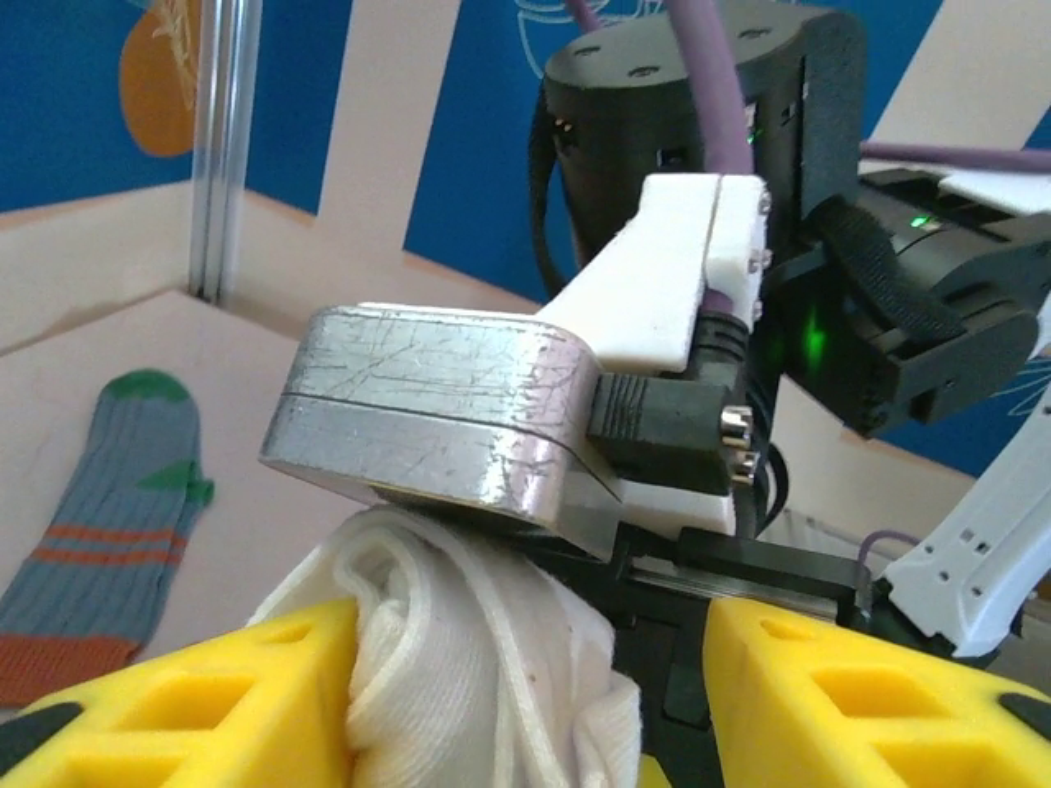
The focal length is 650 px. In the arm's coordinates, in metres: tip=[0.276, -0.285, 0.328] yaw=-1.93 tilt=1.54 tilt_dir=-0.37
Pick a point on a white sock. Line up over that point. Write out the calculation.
White sock: pixel (468, 649)
Where the gripper would land: (537, 633)
Error right in the image: about -0.011 m
Error up in the image: about -0.013 m
Image right, in the arm's axes = (cos(yaw), sin(yaw)) = (cos(-1.93), sin(-1.93)) = (-0.352, -0.936)
Image up, in the arm's axes = (-sin(yaw), cos(yaw)) = (0.936, -0.352)
Move = error right * image right + error up * image up = -0.011 * (-0.352, -0.936) + (-0.013) * (0.936, -0.352) = (-0.008, 0.015) m
New position = tip + move = (0.276, -0.285) + (-0.008, 0.015) = (0.268, -0.270) m
Distance to move = sqrt((-0.008)^2 + 0.015^2) = 0.017 m
Lined up before moving (within 0.02 m)? 0.017 < 0.02, so yes
